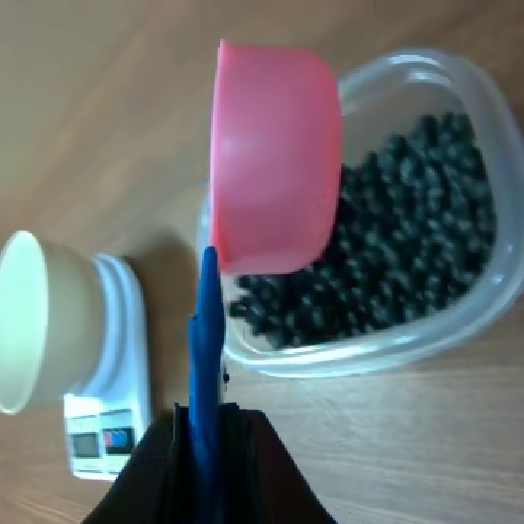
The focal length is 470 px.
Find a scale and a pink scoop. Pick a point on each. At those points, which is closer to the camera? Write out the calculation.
Scale: pixel (108, 402), depth ≈ 44.4 cm
Pink scoop: pixel (275, 133), depth ≈ 12.6 cm
Depths: 12.6 < 44.4
Answer: pink scoop
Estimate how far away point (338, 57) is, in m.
0.30
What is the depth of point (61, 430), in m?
0.58
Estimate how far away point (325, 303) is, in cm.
23.8
